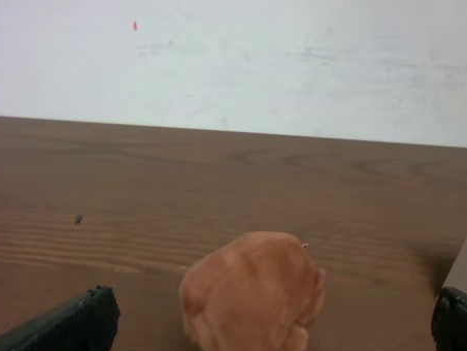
depth to the plush toy - 214 millimetres
the plush toy lateral side - Left
